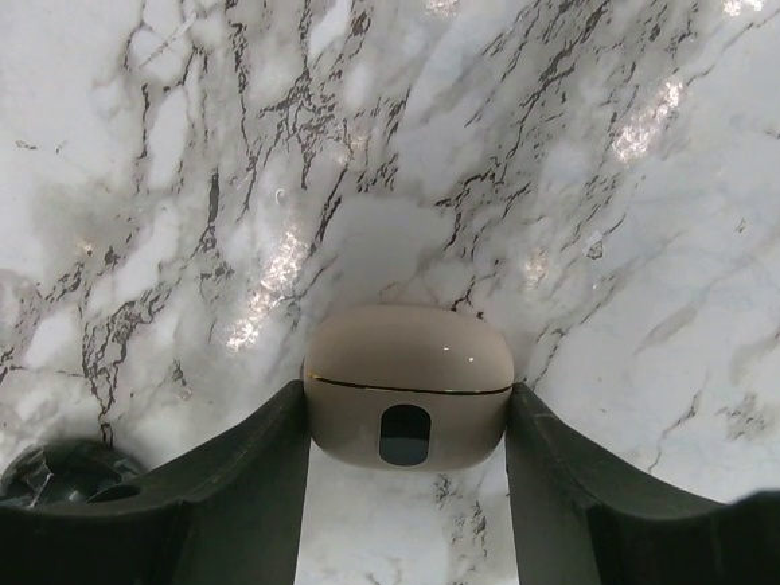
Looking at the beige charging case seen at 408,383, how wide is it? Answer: approx. 5.2 centimeters
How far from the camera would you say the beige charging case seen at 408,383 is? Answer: approx. 12.7 centimeters
